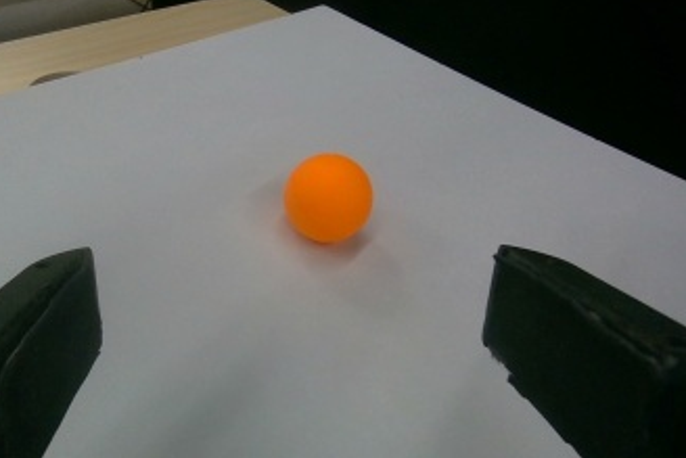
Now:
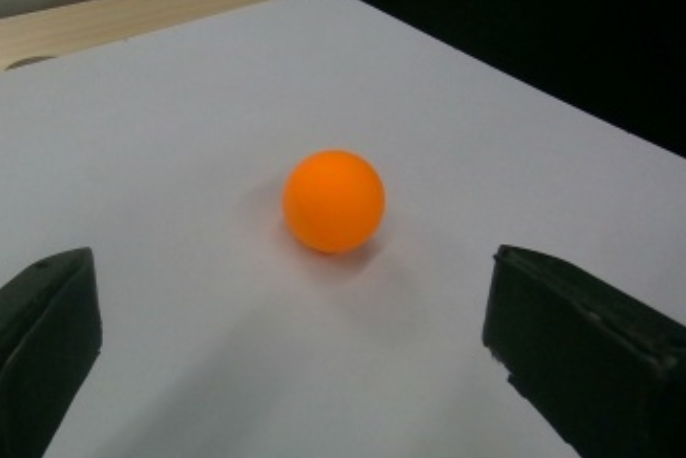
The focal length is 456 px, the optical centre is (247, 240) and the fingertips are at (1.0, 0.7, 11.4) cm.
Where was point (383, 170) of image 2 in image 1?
[372, 171]
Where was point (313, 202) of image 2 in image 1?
[311, 199]
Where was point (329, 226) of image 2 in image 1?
[324, 219]
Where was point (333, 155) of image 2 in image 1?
[328, 158]
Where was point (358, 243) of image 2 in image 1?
[350, 234]
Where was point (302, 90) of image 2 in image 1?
[300, 102]
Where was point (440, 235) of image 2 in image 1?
[425, 228]
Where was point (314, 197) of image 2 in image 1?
[312, 195]
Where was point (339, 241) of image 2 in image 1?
[334, 233]
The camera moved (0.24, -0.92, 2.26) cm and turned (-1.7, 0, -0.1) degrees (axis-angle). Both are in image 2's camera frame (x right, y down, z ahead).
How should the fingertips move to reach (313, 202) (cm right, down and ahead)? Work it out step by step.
Same point in image 1: (311, 199)
Lens distortion: small
Without the rotation = (311, 199) rotated by (1.7, 0, 0.1) degrees = (311, 185)
Disparity in y = 185 - 202 = -17 px
Pixels from centre = 185 - 240 = -55 px
Depth = (focal length * move down - pixels from centre * move ahead) / disparity = (456 * (-0.92) - (-55) * 2.26) / (-17) = (-419.52 - (-124.3)) / (-17) = -295.22 / (-17) = 17.4 cm
Right of the camera = (x - centre x) * depth / focal length = (313 - 247) * 17.4 / 456 = 2.5 cm
Down from the camera = (y - centre y) * depth / focal length = (202 - 240) * 17.4 / 456 = -1.4 cm
From the fingertips = (right, down, depth) - fingertips = (2.5, -1.4, 17.4) - (1.0, 0.7, 11.4) = (1.5, -2.1, 6.0) cm
If I closed now, would that point be between the fingertips? no
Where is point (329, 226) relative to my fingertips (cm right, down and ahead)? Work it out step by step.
Same point in image 1: (324, 219)
Lens distortion: small
Without the rotation = (324, 219) rotated by (1.7, 0, 0.1) degrees = (324, 206)
Disparity in y = 206 - 226 = -20 px
Pixels from centre = 206 - 240 = -34 px
Depth = (focal length * move down - pixels from centre * move ahead) / disparity = (456 * (-0.92) - (-34) * 2.26) / (-20) = (-419.52 - (-76.84)) / (-20) = -342.68 / (-20) = 17.1 cm
Right of the camera = (x - centre x) * depth / focal length = (329 - 247) * 17.1 / 456 = 3.1 cm
Down from the camera = (y - centre y) * depth / focal length = (226 - 240) * 17.1 / 456 = -0.5 cm
From the fingertips = (right, down, depth) - fingertips = (3.1, -0.5, 17.1) - (1.0, 0.7, 11.4) = (2.1, -1.2, 5.7) cm
If I closed now, would that point be between the fingertips? no
